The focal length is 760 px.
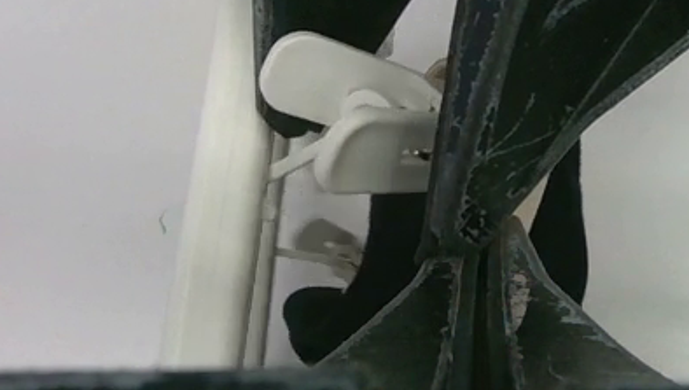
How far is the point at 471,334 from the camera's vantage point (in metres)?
0.09

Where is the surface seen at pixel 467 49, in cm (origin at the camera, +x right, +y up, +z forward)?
(1.6, 1.9, 9.6)

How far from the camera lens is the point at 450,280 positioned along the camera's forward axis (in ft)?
0.35

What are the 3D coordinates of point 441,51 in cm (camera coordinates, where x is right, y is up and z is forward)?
(4.4, 6.5, 33.8)

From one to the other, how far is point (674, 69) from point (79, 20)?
30.8cm

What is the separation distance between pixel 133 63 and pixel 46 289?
11.5cm

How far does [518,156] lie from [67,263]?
29.9 cm

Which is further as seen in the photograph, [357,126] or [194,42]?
[194,42]

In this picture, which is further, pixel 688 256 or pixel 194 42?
pixel 194 42

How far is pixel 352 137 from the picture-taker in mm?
131

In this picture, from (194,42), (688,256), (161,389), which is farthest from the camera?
(194,42)

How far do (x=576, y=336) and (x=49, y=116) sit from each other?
0.37m

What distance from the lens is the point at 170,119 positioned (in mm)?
379

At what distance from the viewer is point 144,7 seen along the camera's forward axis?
415mm

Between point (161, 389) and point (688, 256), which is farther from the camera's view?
point (688, 256)

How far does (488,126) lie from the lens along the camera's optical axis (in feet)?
0.33

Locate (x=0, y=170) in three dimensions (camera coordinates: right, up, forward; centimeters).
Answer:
(-16.2, 1.3, 40.3)

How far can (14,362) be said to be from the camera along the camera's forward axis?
1.164 ft

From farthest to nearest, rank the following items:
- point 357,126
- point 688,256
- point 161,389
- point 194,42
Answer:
point 194,42, point 688,256, point 357,126, point 161,389

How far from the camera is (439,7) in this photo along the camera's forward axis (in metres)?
0.35

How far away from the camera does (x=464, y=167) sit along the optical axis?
103mm

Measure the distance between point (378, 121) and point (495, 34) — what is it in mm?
41
